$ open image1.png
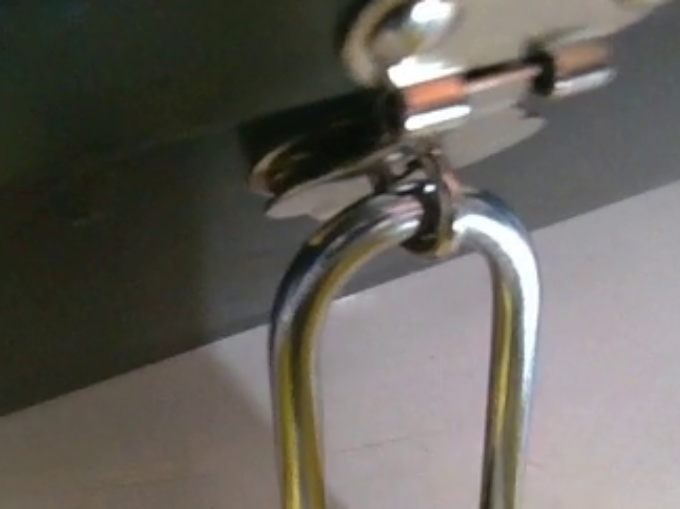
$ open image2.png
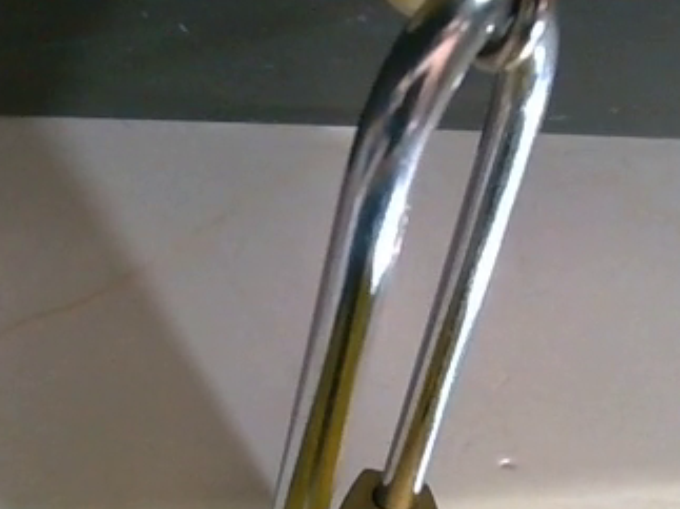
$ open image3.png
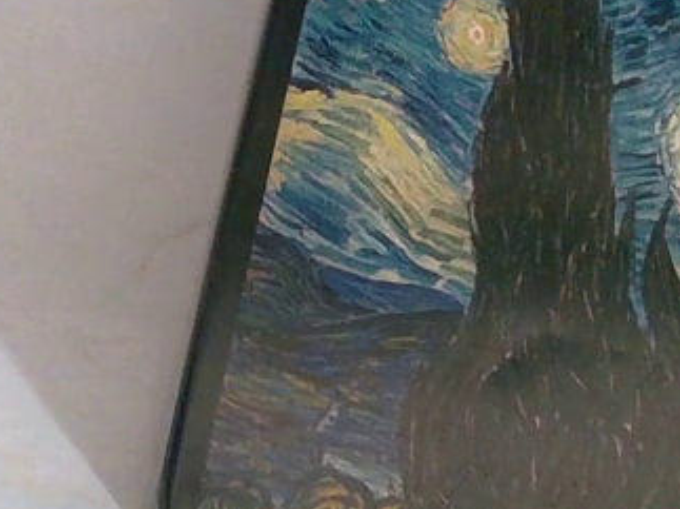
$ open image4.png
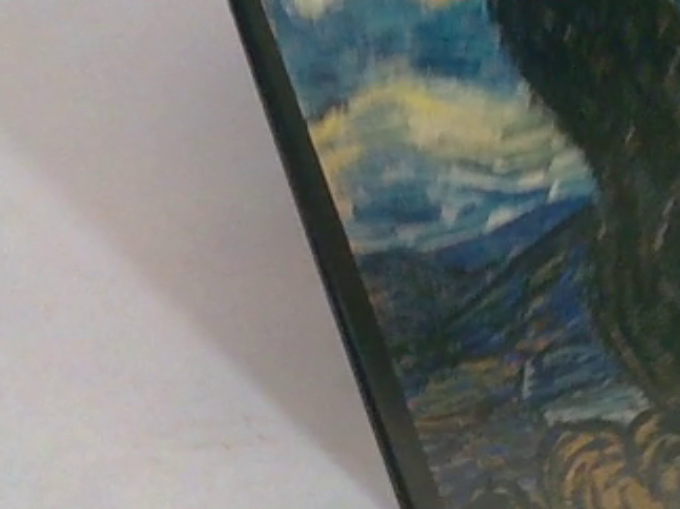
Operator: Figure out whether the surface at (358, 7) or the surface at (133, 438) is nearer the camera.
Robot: the surface at (358, 7)
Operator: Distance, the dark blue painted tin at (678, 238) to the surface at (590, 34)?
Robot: 35 millimetres
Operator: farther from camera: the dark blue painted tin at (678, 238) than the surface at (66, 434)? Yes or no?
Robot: no
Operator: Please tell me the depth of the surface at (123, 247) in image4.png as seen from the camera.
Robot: 232 millimetres
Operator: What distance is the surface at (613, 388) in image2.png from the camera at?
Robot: 116 millimetres
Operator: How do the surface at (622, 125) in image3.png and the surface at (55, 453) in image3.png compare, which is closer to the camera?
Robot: the surface at (622, 125) in image3.png
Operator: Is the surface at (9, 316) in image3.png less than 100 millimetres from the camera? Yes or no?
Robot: no
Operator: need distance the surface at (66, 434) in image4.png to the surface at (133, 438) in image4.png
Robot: 19 millimetres
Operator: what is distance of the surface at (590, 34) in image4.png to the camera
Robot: 127 millimetres
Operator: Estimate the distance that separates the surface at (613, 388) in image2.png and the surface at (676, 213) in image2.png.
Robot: 27 millimetres
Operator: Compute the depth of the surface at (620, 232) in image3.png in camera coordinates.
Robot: 147 millimetres
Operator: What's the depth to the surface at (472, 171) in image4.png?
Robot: 122 millimetres
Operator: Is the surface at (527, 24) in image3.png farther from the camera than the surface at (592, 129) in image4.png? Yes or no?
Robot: yes
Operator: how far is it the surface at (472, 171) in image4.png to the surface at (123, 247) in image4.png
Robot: 137 millimetres
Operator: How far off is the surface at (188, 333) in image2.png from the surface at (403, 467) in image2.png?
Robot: 35 millimetres
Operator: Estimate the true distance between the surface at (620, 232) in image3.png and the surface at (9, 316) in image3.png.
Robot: 135 millimetres
